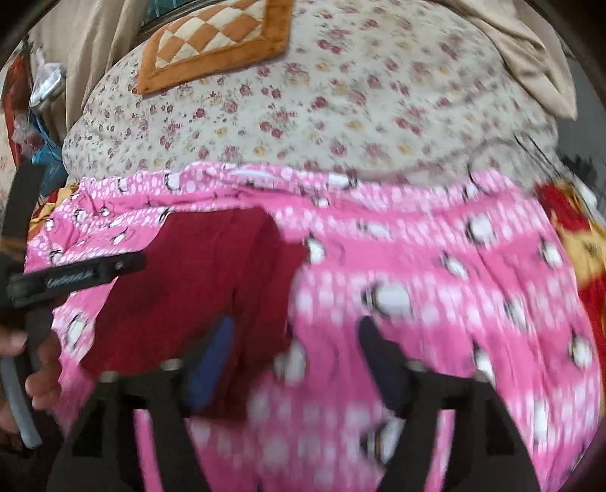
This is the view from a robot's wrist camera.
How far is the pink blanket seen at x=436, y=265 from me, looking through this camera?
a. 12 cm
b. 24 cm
b
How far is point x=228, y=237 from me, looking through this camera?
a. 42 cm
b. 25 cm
b
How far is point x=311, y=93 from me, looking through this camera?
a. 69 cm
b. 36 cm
b
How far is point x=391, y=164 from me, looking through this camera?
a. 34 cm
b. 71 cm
a
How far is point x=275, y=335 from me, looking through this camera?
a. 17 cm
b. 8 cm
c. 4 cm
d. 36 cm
a
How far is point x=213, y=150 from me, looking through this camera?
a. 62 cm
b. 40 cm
b
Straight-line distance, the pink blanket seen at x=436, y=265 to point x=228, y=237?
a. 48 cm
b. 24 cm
b
